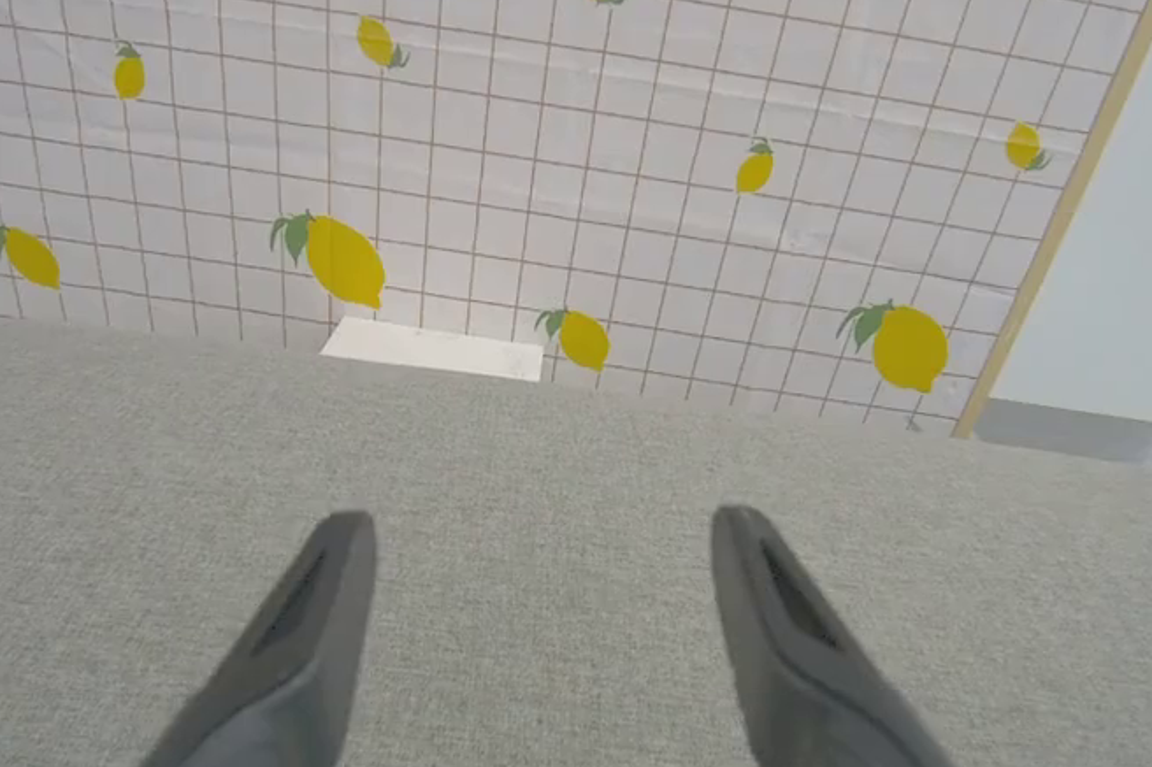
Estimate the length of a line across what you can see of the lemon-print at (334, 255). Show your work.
True size ≈ 12.0 cm
Edge pixels: (288, 216), (379, 293)
Apparent size = √((379 − 288)² + (293 − 216)²) = 119 px
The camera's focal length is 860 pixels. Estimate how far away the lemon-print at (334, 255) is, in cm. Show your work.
Depth = focal length × true size / apparent size = 860 × 12.0 / 119 = 86.7 cm
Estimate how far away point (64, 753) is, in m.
0.20
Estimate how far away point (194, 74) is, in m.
0.80
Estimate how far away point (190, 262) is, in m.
0.92
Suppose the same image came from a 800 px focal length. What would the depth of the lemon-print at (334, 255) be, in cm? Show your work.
Depth = focal length × true size / apparent size = 800 × 12.0 / 119 = 80.7 cm
